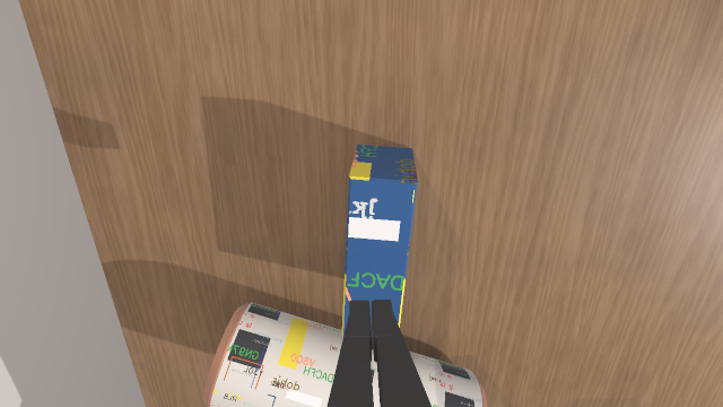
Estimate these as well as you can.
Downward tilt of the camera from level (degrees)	65
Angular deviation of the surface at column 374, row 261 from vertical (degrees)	90
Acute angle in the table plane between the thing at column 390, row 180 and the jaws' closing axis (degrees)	86
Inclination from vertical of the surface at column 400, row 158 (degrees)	0
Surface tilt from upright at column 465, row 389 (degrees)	7
